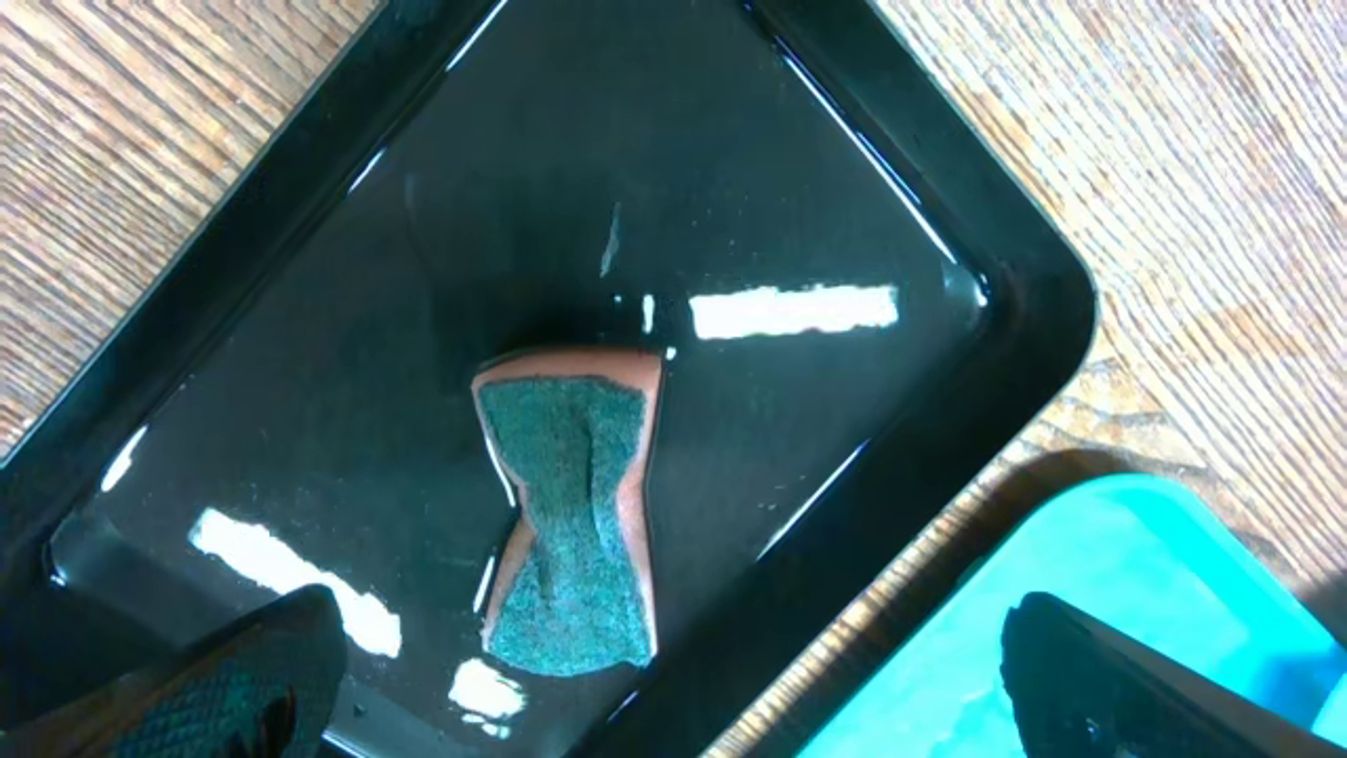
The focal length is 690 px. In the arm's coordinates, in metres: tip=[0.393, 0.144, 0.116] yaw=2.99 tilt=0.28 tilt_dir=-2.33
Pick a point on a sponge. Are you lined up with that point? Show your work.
Sponge: pixel (563, 399)
Going straight down, the gripper lands at: (619, 441)
Offset right in the image ≈ -0.014 m
Offset up in the image ≈ 0.012 m
Image right, in the arm's axes = (cos(yaw), sin(yaw)) = (cos(2.99), sin(2.99)) = (-0.989, 0.151)
Image up, in the arm's axes = (-sin(yaw), cos(yaw)) = (-0.151, -0.989)
Move = offset right * image right + offset up * image up = -0.014 * (-0.989, 0.151) + 0.012 * (-0.151, -0.989) = (0.012, -0.014) m
New position = tip + move = (0.393, 0.144) + (0.012, -0.014) = (0.405, 0.130) m
Distance to move = sqrt(0.012^2 + (-0.014)^2) = 0.018 m
Lined up (within 0.02 m)? 0.018 < 0.02, so yes
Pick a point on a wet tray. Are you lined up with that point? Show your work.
Wet tray: pixel (685, 180)
Going straight down, the gripper lands at: (619, 441)
Offset right in the image ≈ 0.022 m
Offset up in the image ≈ 0.067 m
Image right, in the arm's axes = (cos(yaw), sin(yaw)) = (cos(2.99), sin(2.99)) = (-0.989, 0.151)
Image up, in the arm's axes = (-sin(yaw), cos(yaw)) = (-0.151, -0.989)
Move = offset right * image right + offset up * image up = 0.022 * (-0.989, 0.151) + 0.067 * (-0.151, -0.989) = (-0.032, -0.063) m
New position = tip + move = (0.393, 0.144) + (-0.032, -0.063) = (0.361, 0.081) m
Distance to move = sqrt((-0.032)^2 + (-0.063)^2) = 0.071 m
Lined up (within 0.02 m)? 0.071 >= 0.02, so no
